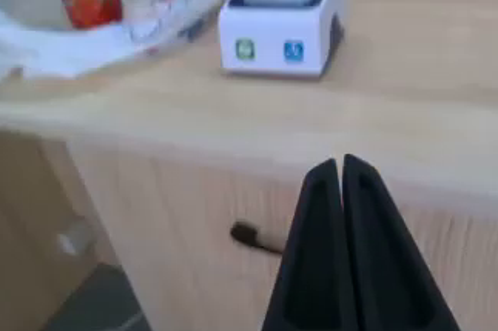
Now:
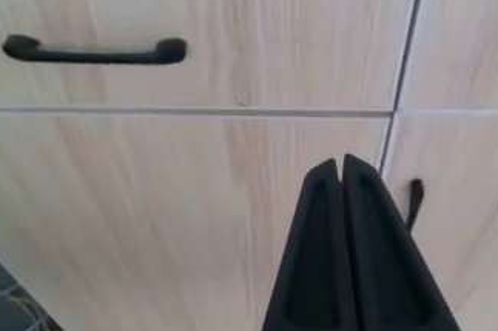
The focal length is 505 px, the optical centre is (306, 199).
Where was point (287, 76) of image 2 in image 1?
[475, 306]
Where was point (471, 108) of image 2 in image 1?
out of view
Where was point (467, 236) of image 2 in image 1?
out of view
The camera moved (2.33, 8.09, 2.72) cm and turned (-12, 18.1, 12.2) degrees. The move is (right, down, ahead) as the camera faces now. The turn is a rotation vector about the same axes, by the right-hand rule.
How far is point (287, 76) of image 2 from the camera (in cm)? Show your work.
In image 1: (475, 306)
Lens distortion: small
With the camera's turn undone = (475, 306) rotated by (12, -18.1, -12.2) degrees = (315, 177)
Parallax in y = 177 − 76 = 101 px
Pixels from centre = 177 − 199 = -22 px
Depth = (focal length × move down − pixels from centre × move ahead) / parallax = (505 × 8.09 − (-22) × 2.72) / 101 = (4085.45 − (-59.84)) / 101 = 4145.29 / 101 = 41.0 cm
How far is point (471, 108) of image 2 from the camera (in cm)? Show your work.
In image 1: out of view, so can't triangulate
Depth ≈ 44.2 cm
